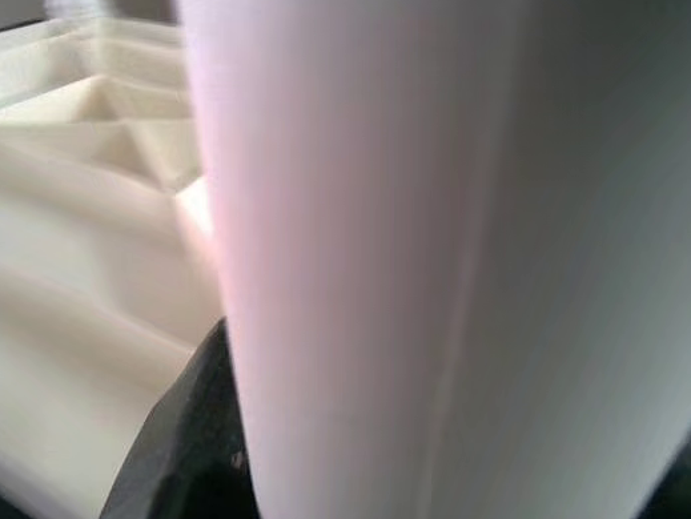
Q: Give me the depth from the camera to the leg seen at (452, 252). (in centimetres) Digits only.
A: 4.7
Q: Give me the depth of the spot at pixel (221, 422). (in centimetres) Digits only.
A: 6.3
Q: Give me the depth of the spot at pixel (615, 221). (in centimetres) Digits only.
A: 4.5
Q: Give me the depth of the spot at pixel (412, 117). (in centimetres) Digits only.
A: 4.2
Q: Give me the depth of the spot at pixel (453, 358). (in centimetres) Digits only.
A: 5.3
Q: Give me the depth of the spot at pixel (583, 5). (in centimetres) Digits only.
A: 3.7
